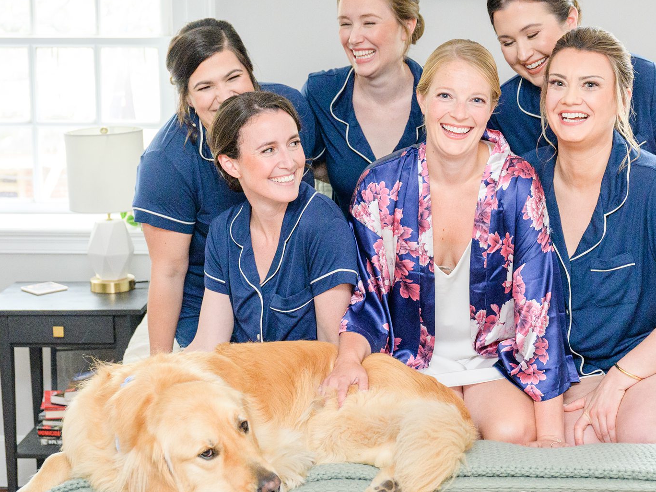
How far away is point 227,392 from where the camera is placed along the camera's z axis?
1.55 metres

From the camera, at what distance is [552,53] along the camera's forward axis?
6.45 feet

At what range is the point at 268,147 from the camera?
6.60 feet

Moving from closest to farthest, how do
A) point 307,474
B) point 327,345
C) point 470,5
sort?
point 307,474 < point 327,345 < point 470,5

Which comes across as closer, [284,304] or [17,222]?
[284,304]

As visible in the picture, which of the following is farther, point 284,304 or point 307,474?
point 284,304

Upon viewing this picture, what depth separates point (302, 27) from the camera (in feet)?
10.3

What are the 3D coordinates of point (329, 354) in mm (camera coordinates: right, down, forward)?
(5, 239, 1874)

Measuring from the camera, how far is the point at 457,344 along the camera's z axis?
6.73 ft

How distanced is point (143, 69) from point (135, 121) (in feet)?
0.70

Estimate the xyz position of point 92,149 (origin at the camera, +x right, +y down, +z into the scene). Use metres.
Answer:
(-0.81, -0.33, 2.95)

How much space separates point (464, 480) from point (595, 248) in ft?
2.39

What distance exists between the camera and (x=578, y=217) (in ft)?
6.53

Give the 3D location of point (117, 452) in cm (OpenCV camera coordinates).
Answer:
(-37, 37, 155)

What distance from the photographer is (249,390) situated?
1.66 meters

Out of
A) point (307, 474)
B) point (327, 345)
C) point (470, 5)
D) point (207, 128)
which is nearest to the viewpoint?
point (307, 474)

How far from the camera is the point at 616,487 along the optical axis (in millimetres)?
1463

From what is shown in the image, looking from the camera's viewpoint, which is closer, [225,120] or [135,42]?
[225,120]

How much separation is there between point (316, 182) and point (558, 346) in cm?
115

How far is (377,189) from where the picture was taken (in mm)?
2053

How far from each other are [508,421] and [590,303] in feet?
1.18

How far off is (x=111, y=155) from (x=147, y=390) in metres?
1.60

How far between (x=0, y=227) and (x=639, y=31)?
2531mm
